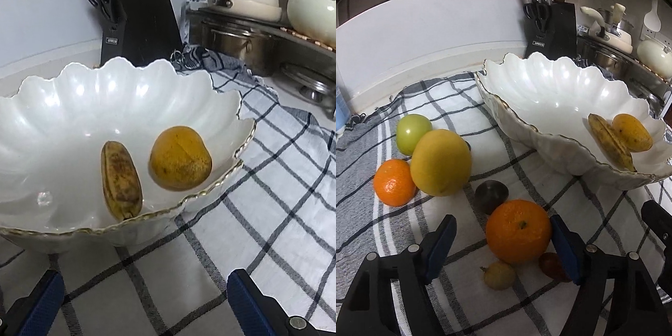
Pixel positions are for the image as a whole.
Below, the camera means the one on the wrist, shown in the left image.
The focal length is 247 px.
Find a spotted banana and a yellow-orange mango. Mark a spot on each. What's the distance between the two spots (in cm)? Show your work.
Spotted banana: at (121, 181), depth ≈ 18.3 cm
Yellow-orange mango: at (179, 158), depth ≈ 18.1 cm
Gap across the image ≈ 4.7 cm
Depth gap = 18.3 − 18.1 = 0.2 cm
Distance = √(gap across the image² + depth gap²) = √(4.7² + 0.2²) = 4.7 cm
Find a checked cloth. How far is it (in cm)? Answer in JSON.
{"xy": [320, 210], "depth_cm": 20.4}
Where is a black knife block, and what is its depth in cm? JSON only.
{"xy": [134, 17], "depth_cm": 34.8}
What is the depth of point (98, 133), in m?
0.278
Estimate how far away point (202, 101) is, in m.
0.253
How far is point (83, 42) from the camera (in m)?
0.441
